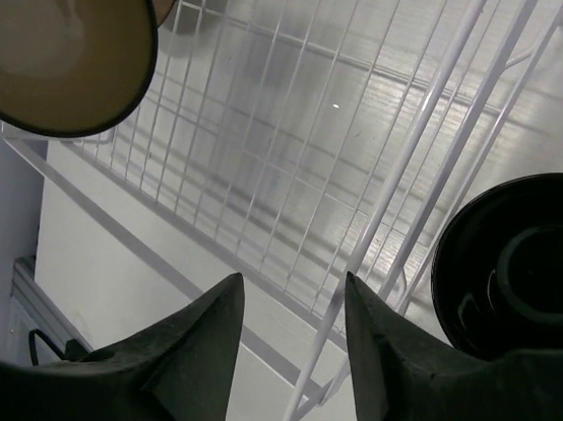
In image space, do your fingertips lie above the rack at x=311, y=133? No.
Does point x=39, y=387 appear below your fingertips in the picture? Yes.
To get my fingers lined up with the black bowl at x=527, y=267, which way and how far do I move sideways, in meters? About 0.134 m right.
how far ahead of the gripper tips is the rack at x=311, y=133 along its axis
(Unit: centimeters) 18.6 cm forward.
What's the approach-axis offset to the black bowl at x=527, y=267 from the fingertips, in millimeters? Looks like 54 mm.
